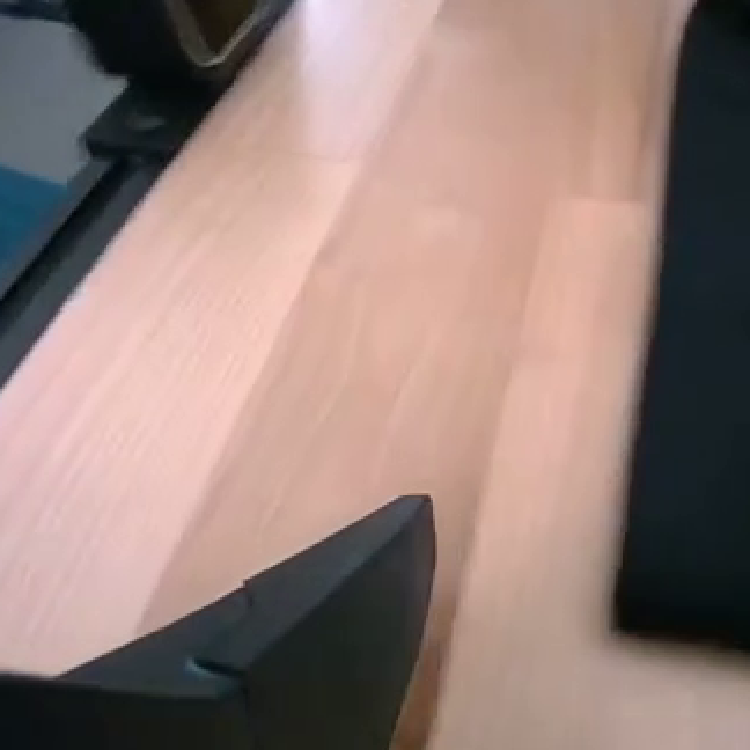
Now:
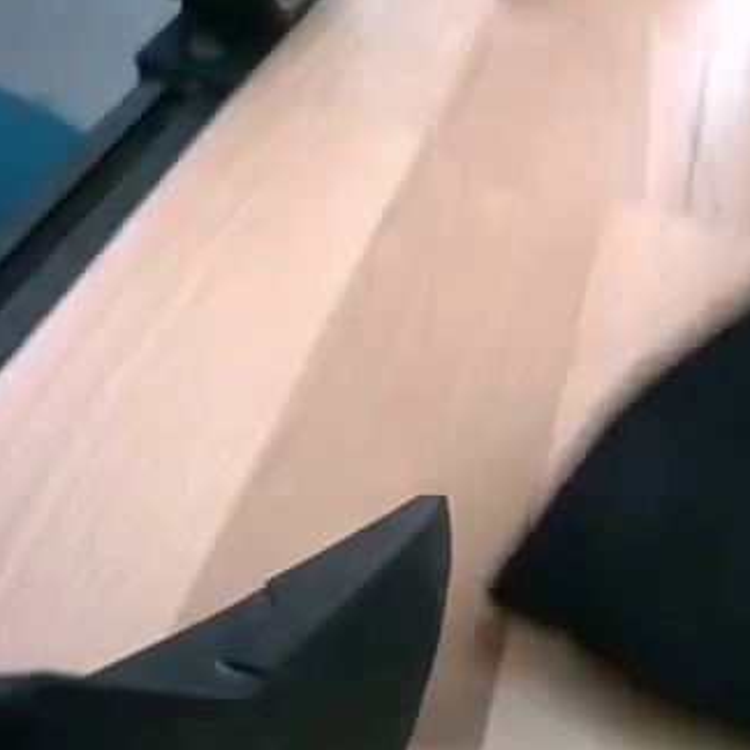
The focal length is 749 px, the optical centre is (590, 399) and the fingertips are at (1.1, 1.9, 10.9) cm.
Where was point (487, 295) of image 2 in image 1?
[425, 313]
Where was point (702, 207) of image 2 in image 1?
[651, 194]
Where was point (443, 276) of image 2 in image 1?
[380, 301]
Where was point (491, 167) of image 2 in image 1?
[431, 186]
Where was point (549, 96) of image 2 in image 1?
[489, 106]
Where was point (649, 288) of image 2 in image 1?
[595, 281]
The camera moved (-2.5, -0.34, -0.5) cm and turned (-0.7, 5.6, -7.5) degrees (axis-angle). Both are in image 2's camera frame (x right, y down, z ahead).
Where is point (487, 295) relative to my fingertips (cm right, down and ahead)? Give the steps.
Same point in image 1: (425, 313)
Lens distortion: small
With the camera's turn undone = (425, 313) rotated by (0.7, -5.6, 7.5) degrees = (360, 275)
Parallax in x = 360 - 487 = -127 px
Pixels from centre = 360 - 590 = -230 px
Depth = (focal length * move right - pixels from centre * move ahead) / parallax = (749 * (-2.5) - (-230) * (-0.5)) / (-127) = (-1872.5 - 115) / (-127) = -1987.5 / (-127) = 15.6 cm
Right of the camera = (x - centre x) * depth / focal length = (487 - 590) * 15.6 / 749 = -2.1 cm
Down from the camera = (y - centre y) * depth / focal length = (295 - 399) * 15.6 / 749 = -2.2 cm
Offset = (right, down, depth) - fingertips = (-2.1, -2.2, 15.6) - (1.1, 1.9, 10.9) = (-3.2, -4.1, 4.7) cm
Would the fingertips close on that exact spot? no
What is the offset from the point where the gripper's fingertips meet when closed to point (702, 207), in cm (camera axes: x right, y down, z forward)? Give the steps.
Same point in image 1: (651, 194)
Lens distortion: small
With the camera's turn undone = (651, 194) rotated by (0.7, -5.6, 7.5) degrees = (605, 190)
Parallax in x = 605 - 702 = -97 px
Pixels from centre = 605 - 590 = 15 px
Depth = (focal length * move right - pixels from centre * move ahead) / parallax = (749 * (-2.5) - 15 * (-0.5)) / (-97) = (-1872.5 - (-7.5)) / (-97) = -1865 / (-97) = 19.2 cm
Right of the camera = (x - centre x) * depth / focal length = (702 - 590) * 19.2 / 749 = 2.9 cm
Down from the camera = (y - centre y) * depth / focal length = (207 - 399) * 19.2 / 749 = -4.9 cm
Offset = (right, down, depth) - fingertips = (2.9, -4.9, 19.2) - (1.1, 1.9, 10.9) = (1.8, -6.8, 8.3) cm
Would the fingertips close on that exact spot? no
